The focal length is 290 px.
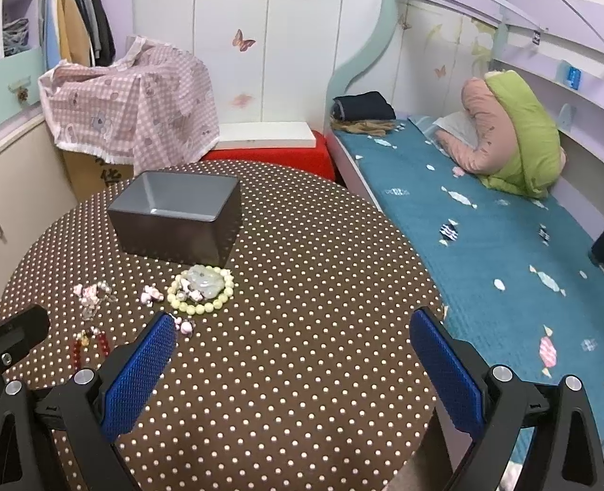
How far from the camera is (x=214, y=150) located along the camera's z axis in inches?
55.41

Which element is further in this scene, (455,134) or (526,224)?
(455,134)

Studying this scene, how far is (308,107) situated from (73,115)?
131.2 centimetres

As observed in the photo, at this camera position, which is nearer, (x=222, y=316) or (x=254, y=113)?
(x=222, y=316)

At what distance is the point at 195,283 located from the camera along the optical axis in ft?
0.975

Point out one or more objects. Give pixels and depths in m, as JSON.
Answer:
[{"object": "box", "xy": [176, 216], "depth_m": 0.287}]

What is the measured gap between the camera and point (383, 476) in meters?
0.173

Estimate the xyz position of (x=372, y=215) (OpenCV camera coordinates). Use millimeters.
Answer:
(107, -45, 429)

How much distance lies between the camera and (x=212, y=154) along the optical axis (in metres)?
1.391

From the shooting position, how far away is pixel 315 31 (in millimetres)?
1326

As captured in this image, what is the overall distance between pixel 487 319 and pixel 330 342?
599mm

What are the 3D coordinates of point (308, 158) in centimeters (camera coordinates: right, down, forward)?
(3.4, -45.7, 148.9)

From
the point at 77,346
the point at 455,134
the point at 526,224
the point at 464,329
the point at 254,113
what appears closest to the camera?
the point at 77,346

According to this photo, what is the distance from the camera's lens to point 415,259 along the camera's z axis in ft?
1.192

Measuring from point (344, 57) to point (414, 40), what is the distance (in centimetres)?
47.7

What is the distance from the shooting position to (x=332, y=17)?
1.274 meters

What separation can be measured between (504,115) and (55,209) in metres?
2.044

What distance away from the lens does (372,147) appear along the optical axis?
53.89 inches
